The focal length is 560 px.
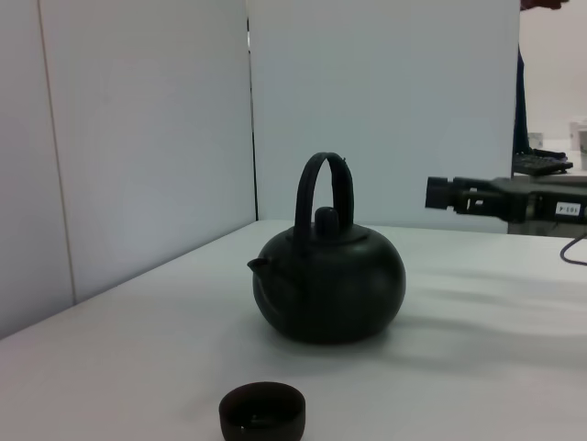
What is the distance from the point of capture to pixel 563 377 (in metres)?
0.412

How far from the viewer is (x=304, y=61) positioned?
2.963 ft

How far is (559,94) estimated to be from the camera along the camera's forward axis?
201.5cm

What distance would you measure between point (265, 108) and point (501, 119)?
0.376 meters

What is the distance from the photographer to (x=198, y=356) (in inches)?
18.51

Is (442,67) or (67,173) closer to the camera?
(67,173)

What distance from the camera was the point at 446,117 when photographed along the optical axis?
835mm

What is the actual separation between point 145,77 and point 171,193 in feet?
0.511

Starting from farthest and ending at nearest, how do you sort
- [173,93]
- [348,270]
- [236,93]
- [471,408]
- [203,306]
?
[236,93] → [173,93] → [203,306] → [348,270] → [471,408]

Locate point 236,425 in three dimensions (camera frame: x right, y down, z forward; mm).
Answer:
(-29, 114, 315)

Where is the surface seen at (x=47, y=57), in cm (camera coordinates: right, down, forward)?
(-23.7, -16.3, 55.7)

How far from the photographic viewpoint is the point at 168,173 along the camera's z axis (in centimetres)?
75.2

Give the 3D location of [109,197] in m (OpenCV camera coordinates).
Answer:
(-0.206, -0.030, 0.652)

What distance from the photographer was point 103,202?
643 mm

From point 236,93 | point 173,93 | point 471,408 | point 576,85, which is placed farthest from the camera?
point 576,85

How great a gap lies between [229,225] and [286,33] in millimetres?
323

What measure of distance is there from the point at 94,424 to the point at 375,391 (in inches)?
7.65

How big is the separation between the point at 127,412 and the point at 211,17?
0.609m

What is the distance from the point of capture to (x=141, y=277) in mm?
696

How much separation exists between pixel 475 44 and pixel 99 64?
50.9 centimetres

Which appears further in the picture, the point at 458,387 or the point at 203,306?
the point at 203,306

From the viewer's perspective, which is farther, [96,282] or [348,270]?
[96,282]

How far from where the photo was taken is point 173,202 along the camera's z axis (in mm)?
768
